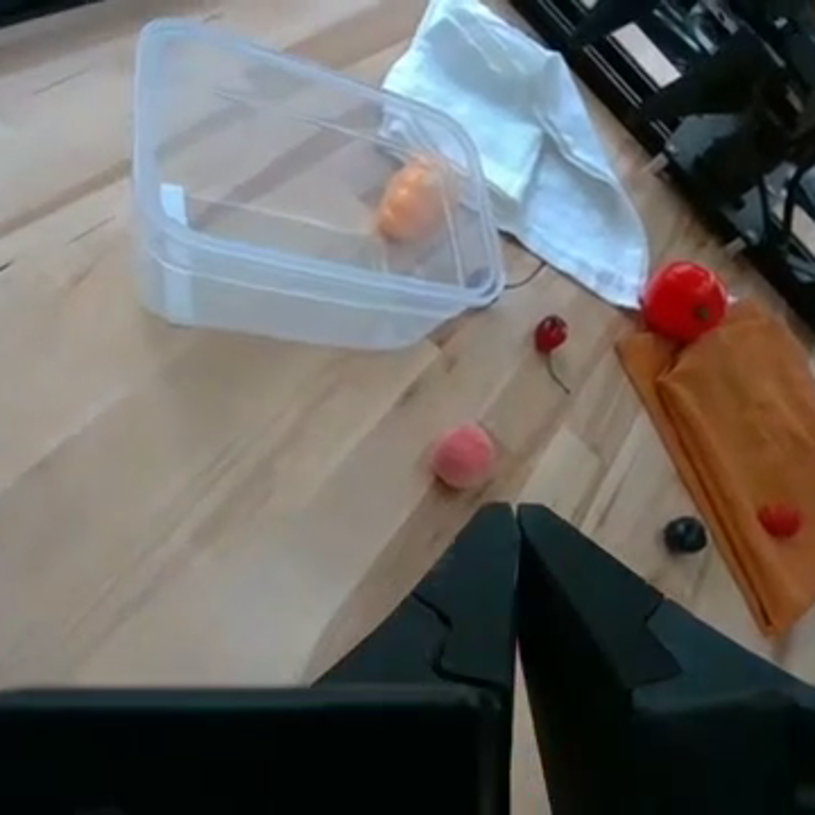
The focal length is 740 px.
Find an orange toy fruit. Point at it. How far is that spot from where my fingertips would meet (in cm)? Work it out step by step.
Where the fingertips would meet: at (527, 542), depth ≈ 11.0 cm
Orange toy fruit: at (413, 207), depth ≈ 42.0 cm
Forward = object depth − fingertip depth = 42.0 − 11.0 = 31.0 cm
Right of the fingertips ≈ -3.7 cm
Down from the fingertips ≈ -13.8 cm
Straight-line distance = √(forward² + right² + down²) = √(31.0² + (-3.7)² + (-13.8)²) = 34.1 cm
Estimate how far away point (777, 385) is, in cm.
62.5
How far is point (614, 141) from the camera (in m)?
0.67
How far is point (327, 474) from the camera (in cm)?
36.2
